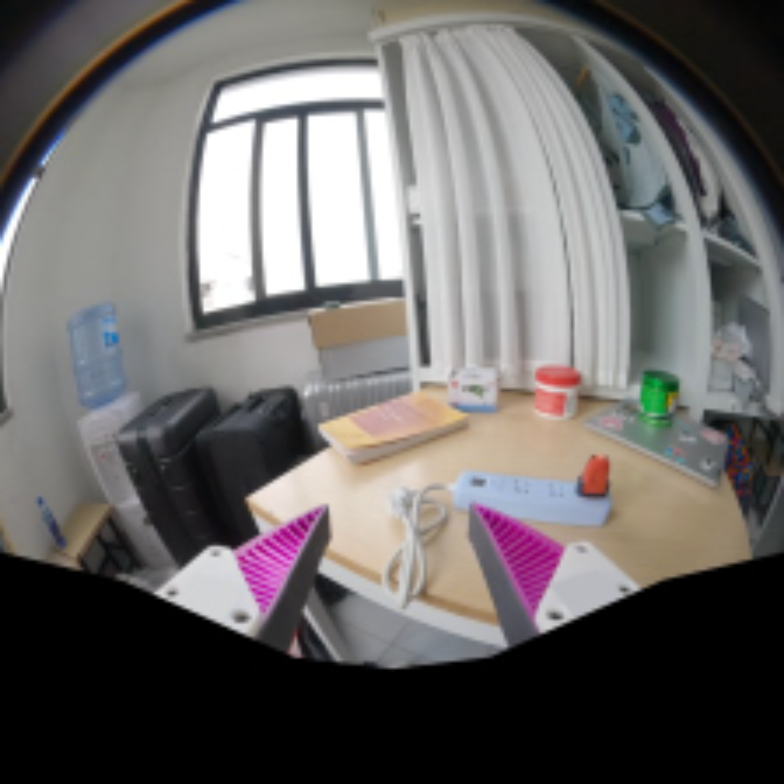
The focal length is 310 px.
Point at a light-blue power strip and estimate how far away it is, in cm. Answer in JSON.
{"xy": [516, 495], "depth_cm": 30.2}
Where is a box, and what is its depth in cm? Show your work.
Pixel: (362, 337)
Edge pixels: (356, 307), (365, 373)
Size in the image = √((365 − 356)² + (373 − 307)²) = 67 px
True size ≈ 22.8 cm
Distance = focal length × true size ÷ size in the image = 310 × 22.8 ÷ 67 = 105.5 cm
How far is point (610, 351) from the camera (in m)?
0.517
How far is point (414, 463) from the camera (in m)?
0.455
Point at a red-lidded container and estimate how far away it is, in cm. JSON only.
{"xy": [558, 393], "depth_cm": 51.8}
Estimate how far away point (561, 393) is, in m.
0.514
